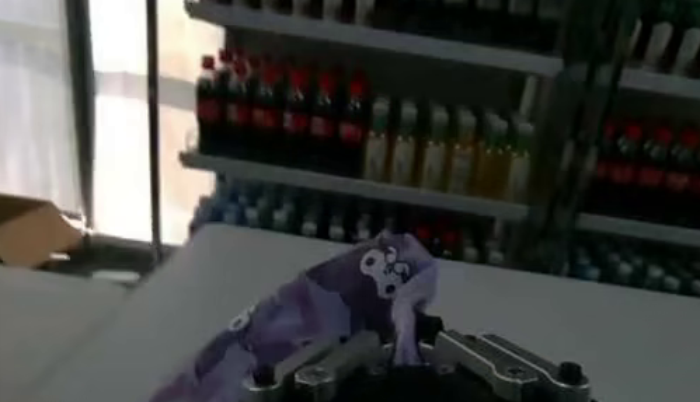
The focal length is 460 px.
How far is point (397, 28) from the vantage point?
44.41 inches

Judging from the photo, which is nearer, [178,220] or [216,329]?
[216,329]

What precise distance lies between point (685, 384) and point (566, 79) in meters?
0.799

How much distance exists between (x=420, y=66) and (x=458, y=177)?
41.7cm

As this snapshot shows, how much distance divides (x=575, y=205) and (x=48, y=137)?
1.937 metres

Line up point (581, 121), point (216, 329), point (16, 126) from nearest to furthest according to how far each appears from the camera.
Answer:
point (216, 329), point (581, 121), point (16, 126)

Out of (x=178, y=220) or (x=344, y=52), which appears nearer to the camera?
(x=344, y=52)

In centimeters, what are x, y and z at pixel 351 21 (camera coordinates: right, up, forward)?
(0.5, 43.5, 113.4)

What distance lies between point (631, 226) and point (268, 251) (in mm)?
990

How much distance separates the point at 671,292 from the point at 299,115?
1108 millimetres

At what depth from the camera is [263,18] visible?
110.1cm

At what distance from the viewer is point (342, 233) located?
1.263 metres

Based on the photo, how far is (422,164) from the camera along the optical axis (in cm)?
118.1

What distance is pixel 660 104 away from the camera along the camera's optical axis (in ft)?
4.540

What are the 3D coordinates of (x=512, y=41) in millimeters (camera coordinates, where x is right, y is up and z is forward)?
(399, 390, 1117)

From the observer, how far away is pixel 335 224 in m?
1.303

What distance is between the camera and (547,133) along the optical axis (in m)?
1.126

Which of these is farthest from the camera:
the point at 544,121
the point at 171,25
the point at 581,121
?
the point at 171,25

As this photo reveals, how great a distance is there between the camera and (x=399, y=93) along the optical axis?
4.652 feet

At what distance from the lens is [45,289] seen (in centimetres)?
48.7

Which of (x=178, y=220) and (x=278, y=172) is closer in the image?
(x=278, y=172)

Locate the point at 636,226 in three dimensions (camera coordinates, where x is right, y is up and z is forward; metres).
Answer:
(0.739, -0.065, 1.151)

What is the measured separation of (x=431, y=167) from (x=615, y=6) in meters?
0.527
